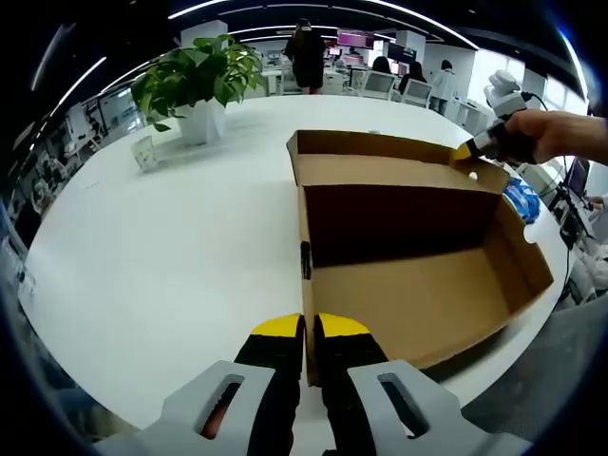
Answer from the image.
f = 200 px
the depth at the open brown cardboard shoe box at 427,285? Roughly is fine.

About 19 cm from the camera.

the depth at the white table at 171,247? Roughly is fine.

About 23 cm from the camera.

the depth at the hinged lid at 380,157? Roughly is fine.

About 30 cm from the camera.

the depth at the spot at 241,175? Roughly is fine.

About 35 cm from the camera.

the depth at the potted plant at 195,81? Roughly is fine.

About 30 cm from the camera.

